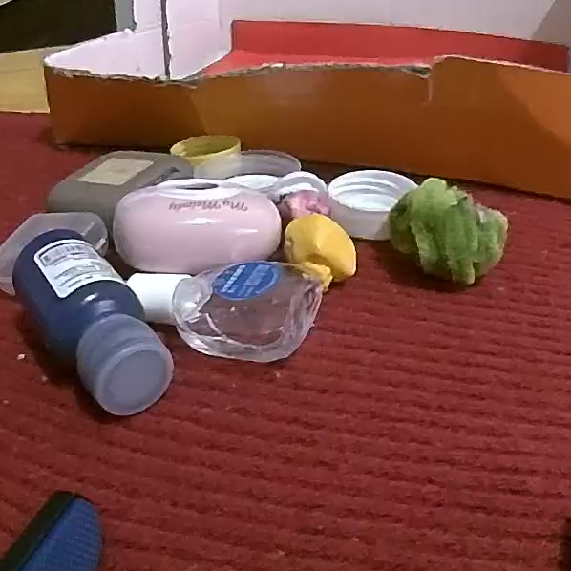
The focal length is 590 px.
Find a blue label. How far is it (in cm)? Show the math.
Position in the image: (240, 282)
Opposite edges: (212, 284), (280, 277)
Size in pixels = √((280 − 212)² + (284 − 277)²) = 68 px
Real size ≈ 1.8 cm
Distance = focal length × real size ÷ size in pixels = 590 × 1.8 ÷ 68 = 15.6 cm
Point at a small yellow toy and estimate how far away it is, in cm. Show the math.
Position in the image: (320, 247)
Opposite edges: (289, 223), (353, 274)
Size in pixels = √((353 − 289)² + (274 − 223)²) = 82 px
Real size ≈ 2.4 cm
Distance = focal length × real size ÷ size in pixels = 590 × 2.4 ÷ 82 = 17.3 cm
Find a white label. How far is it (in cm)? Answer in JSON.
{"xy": [70, 264], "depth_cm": 14.0}
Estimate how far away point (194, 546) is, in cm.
10.8
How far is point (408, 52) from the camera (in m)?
0.392
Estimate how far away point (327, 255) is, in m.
0.167
